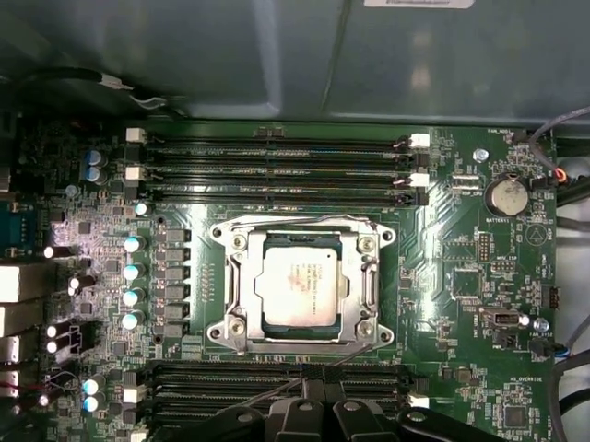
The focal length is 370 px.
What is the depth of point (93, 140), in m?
0.204
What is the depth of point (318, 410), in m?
0.102
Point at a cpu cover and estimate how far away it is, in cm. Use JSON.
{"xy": [241, 280], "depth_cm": 19.7}
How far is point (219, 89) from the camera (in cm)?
17.5
